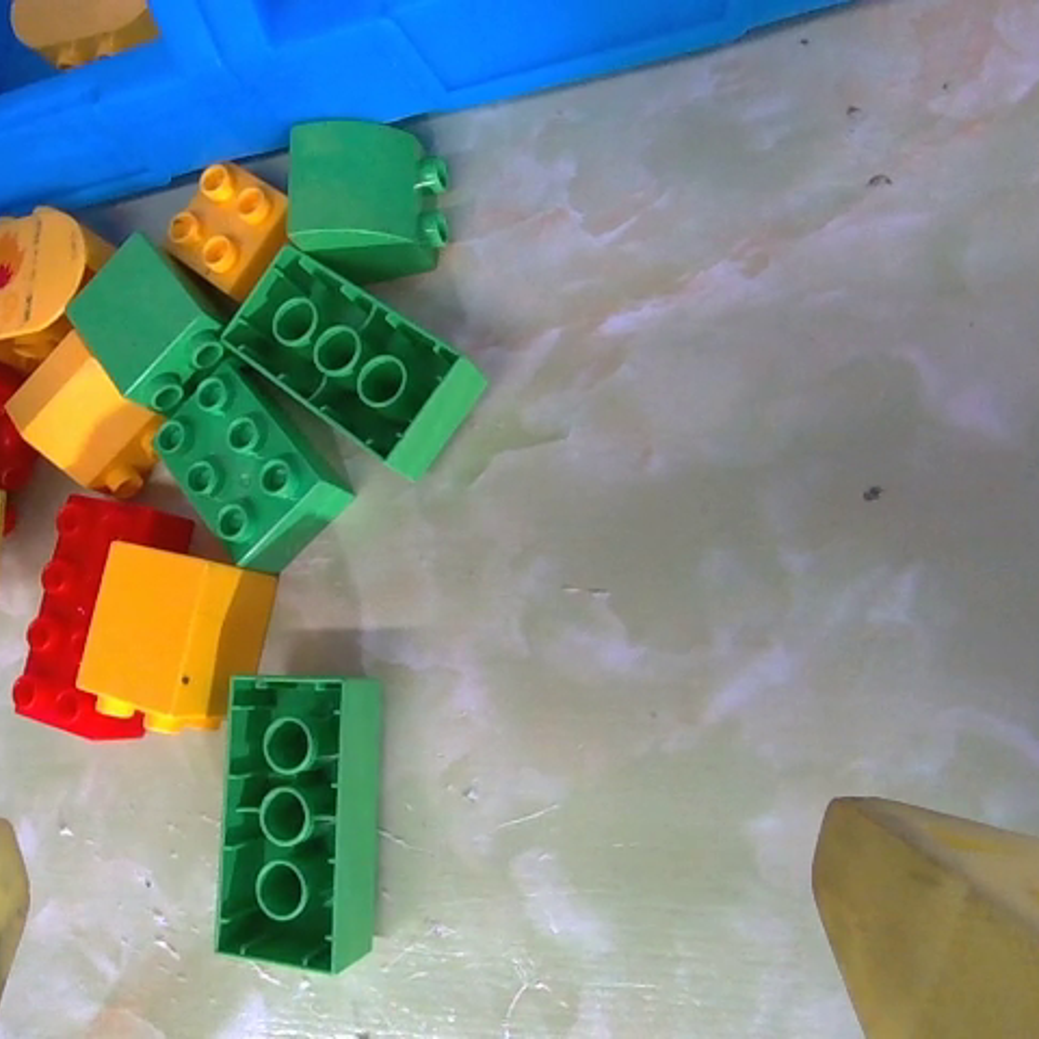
After a vertical flip of this frame, where would the green brick at pixel (x=297, y=864) appear: right or left?
Answer: Left.
With y pointing up, when moving the mouse from the green brick at pixel (x=297, y=864) to the smooth-faced yellow block at pixel (x=182, y=622), is the vertical offset positive or negative?
Answer: Positive.
Would rotating the camera to the left push the smooth-faced yellow block at pixel (x=182, y=622) further from the centre of view?
Answer: No.
